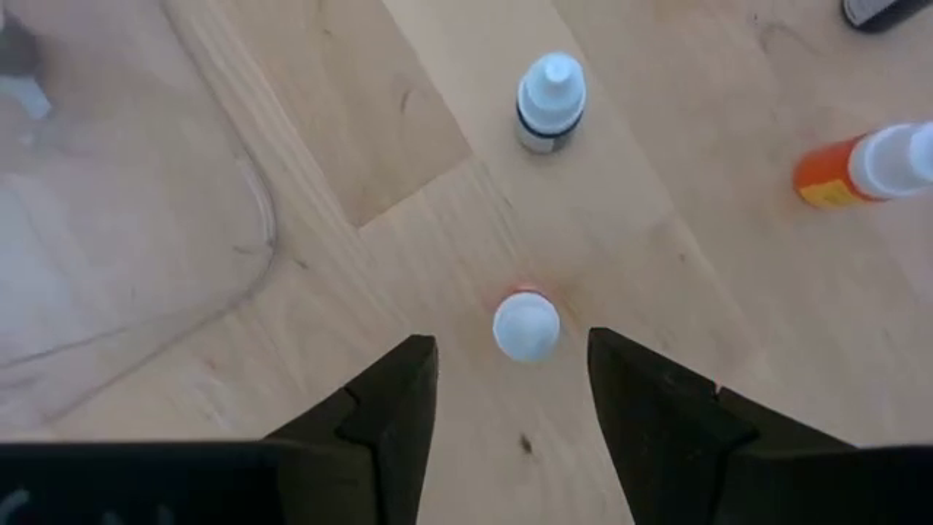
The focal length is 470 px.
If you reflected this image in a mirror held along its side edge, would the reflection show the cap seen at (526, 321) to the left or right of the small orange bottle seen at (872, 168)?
right
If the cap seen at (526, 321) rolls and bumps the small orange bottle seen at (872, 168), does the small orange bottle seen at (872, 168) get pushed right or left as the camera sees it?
right
